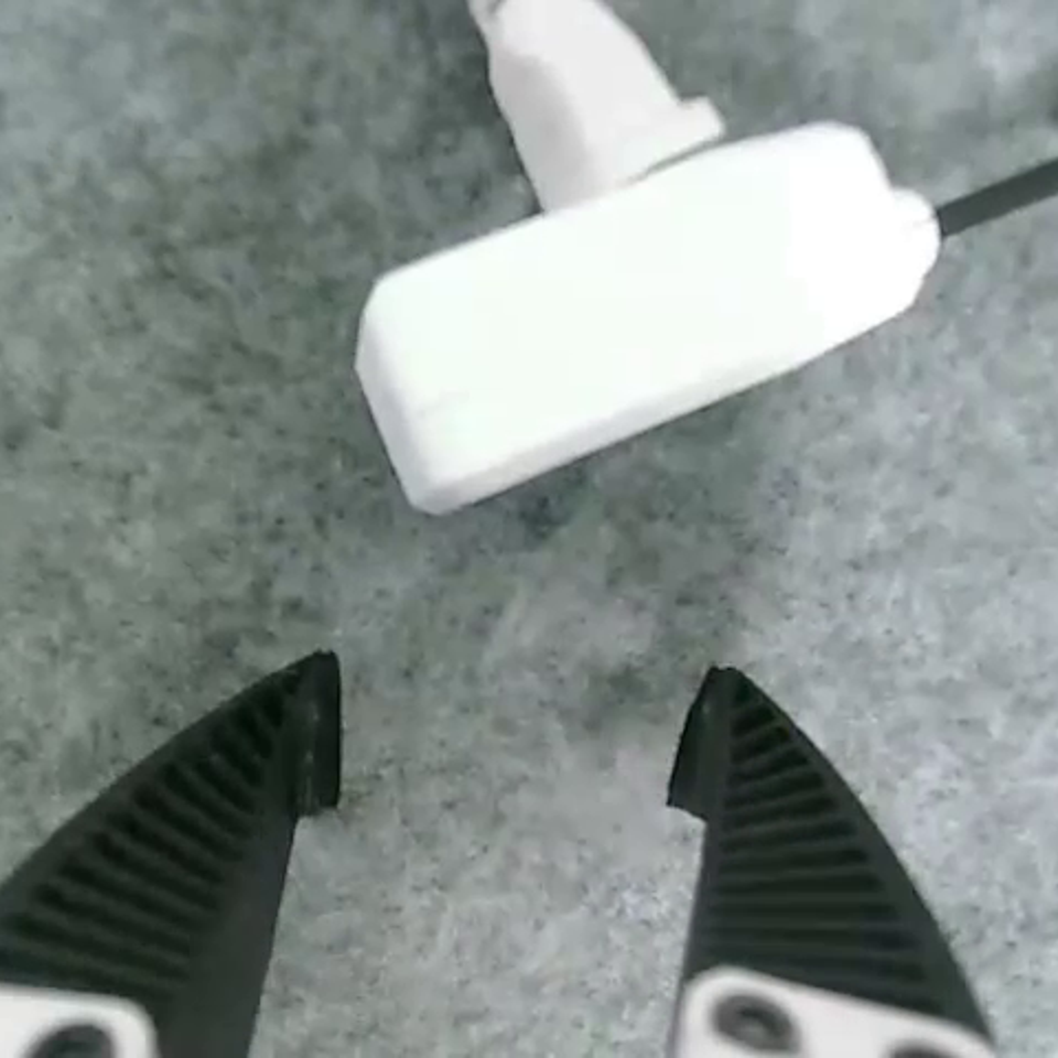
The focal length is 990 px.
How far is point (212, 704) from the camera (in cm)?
13.0
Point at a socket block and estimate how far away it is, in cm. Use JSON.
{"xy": [644, 307], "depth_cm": 8.6}
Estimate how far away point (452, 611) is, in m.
0.128
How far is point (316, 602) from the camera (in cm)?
12.7
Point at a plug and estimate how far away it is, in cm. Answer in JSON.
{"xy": [578, 78], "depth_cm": 9.5}
